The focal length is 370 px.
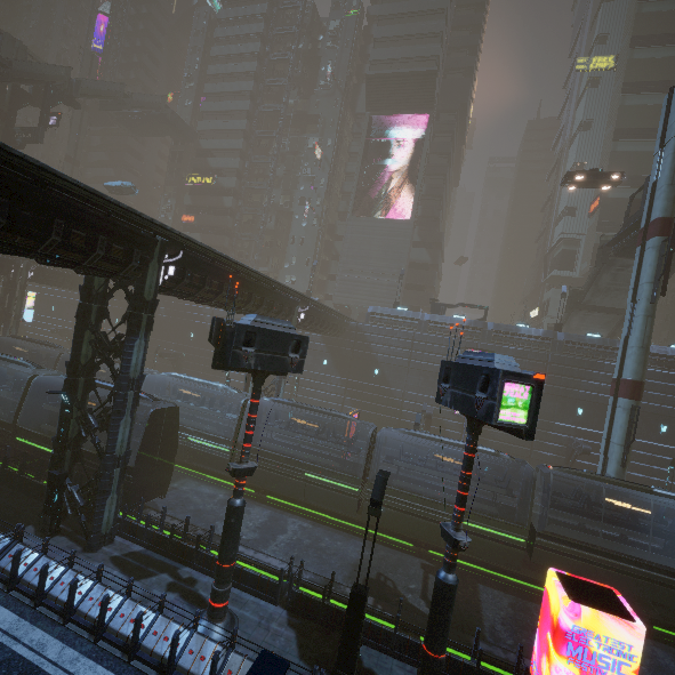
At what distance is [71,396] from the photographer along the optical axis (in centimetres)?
1413

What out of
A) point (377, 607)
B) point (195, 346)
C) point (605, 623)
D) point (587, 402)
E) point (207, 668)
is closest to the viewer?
point (207, 668)

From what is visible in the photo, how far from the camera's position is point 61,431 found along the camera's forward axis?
13946 mm

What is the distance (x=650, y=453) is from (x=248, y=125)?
6346 cm

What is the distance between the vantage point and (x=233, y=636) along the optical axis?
935cm

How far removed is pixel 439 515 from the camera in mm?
18735

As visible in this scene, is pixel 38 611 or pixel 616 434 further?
pixel 616 434

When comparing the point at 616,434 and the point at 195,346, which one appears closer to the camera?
the point at 616,434

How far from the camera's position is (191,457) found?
23318mm

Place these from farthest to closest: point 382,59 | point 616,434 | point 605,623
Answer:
1. point 382,59
2. point 616,434
3. point 605,623

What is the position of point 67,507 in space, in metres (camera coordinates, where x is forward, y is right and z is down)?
(13.48, -10.27, 6.47)

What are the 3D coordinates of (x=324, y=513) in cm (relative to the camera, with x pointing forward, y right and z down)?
(2149, -78, 1046)

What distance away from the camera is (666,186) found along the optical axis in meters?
20.7

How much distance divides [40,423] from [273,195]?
46.7 metres

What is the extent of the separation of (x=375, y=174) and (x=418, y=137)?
9.80m

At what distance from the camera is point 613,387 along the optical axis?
21.9m

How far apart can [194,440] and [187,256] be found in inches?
531

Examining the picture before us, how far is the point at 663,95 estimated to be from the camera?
155 ft

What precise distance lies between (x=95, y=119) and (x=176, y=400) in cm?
6557

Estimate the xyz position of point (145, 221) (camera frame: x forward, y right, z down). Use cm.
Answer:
(1204, -639, -386)

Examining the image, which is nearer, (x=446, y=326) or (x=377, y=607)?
(x=377, y=607)

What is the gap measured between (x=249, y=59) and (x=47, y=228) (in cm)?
6222

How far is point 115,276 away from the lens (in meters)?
12.6
